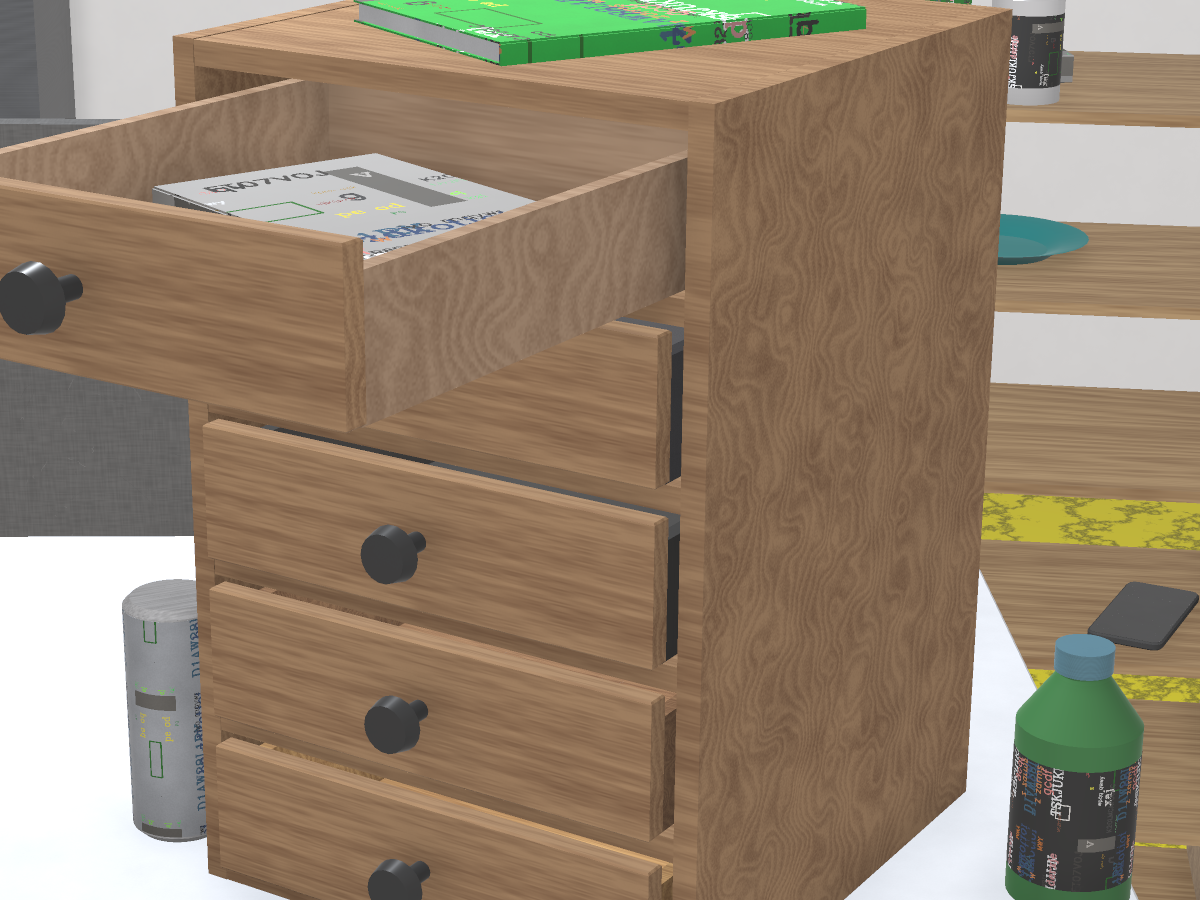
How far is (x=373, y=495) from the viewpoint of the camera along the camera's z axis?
1.217m

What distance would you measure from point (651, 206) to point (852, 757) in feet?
1.188

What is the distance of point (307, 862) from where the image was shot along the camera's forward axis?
1305mm

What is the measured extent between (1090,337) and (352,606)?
3.233m

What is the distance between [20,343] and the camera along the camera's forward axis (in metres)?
1.004

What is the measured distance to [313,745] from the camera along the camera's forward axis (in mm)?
1298

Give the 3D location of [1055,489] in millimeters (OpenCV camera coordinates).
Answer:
(420, 36, 2399)

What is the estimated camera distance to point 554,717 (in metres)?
1.195

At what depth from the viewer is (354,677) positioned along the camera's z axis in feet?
4.115

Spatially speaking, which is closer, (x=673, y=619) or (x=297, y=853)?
(x=673, y=619)

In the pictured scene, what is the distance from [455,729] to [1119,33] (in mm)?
3187

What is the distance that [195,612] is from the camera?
135.6cm

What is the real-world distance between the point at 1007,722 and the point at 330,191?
597mm

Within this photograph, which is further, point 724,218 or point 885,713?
point 885,713

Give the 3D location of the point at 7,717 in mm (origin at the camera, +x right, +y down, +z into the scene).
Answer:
(-352, 159, 1546)

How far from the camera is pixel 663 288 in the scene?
1.109m

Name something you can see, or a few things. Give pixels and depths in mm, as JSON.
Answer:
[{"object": "book", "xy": [599, 24], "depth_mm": 1203}, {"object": "bottle", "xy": [1075, 781], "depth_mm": 1302}]
